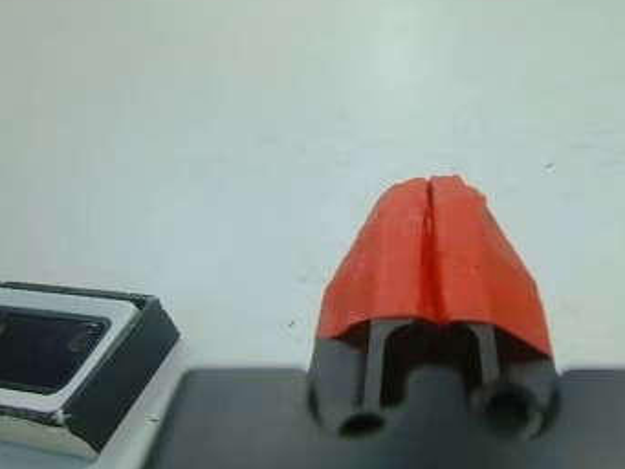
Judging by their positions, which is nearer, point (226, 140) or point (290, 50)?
point (226, 140)

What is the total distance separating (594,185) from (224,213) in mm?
168

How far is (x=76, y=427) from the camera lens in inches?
6.87

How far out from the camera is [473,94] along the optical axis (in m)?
0.306

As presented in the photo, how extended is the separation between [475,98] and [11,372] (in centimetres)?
24.7

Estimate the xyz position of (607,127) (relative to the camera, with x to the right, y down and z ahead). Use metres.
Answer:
(0.144, -0.054, 0.248)

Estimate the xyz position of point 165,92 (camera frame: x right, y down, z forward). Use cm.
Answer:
(-9.7, -9.7, 40.5)

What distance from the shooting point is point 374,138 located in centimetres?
29.2

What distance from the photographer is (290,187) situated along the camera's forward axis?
273mm

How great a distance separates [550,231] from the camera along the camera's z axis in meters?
0.202

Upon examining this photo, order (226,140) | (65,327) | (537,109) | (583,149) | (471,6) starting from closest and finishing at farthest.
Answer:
(65,327), (583,149), (537,109), (226,140), (471,6)

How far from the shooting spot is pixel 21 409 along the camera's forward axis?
0.179 m

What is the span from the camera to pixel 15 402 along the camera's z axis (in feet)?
0.595

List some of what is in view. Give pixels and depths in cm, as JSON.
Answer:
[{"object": "box", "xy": [4, 350], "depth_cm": 20.1}]

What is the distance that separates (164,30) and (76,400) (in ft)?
1.385

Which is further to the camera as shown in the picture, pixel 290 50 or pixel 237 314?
pixel 290 50

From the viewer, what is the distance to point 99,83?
44.5cm

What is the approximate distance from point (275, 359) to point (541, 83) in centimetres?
22.2
